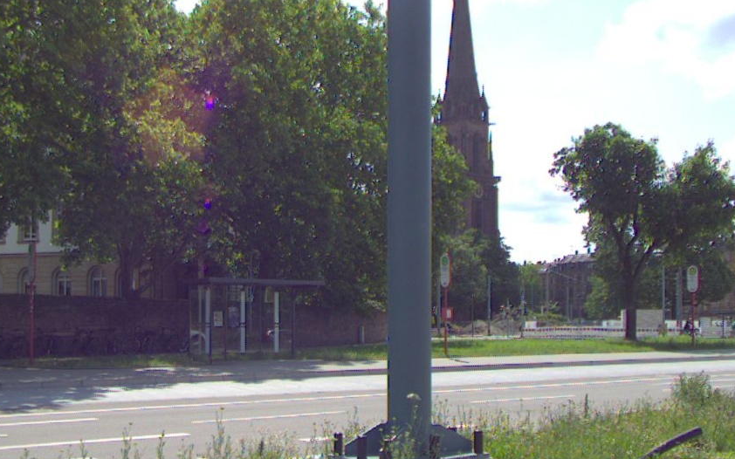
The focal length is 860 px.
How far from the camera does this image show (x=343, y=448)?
6.46 meters

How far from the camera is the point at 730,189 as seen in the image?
47001 mm

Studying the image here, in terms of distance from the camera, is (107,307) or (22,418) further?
(107,307)

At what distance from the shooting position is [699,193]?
46968mm

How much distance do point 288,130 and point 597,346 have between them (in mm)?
15150

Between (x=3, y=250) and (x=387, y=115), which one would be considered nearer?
(x=387, y=115)

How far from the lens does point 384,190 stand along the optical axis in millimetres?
6580

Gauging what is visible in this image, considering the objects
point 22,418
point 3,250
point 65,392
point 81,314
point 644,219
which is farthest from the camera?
point 3,250

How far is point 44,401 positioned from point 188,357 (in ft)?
31.7

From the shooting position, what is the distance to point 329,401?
1535cm

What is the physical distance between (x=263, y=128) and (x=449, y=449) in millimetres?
25770

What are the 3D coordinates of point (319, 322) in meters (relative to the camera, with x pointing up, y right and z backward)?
(-5.35, -2.96, -51.68)

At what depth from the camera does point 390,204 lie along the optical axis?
21.6 ft

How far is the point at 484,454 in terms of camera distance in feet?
21.9

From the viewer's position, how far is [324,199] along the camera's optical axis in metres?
35.3

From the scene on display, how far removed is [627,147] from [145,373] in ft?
108

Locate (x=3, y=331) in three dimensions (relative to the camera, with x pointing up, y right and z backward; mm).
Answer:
(-3391, -12789, -28575)

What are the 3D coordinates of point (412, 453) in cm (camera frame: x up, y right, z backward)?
(-150, 30, -605)

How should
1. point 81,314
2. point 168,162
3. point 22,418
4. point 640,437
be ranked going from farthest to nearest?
point 81,314, point 168,162, point 22,418, point 640,437

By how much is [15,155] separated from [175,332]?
1472 cm

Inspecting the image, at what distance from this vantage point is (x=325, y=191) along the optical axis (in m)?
36.0

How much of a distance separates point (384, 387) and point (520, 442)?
2.16m
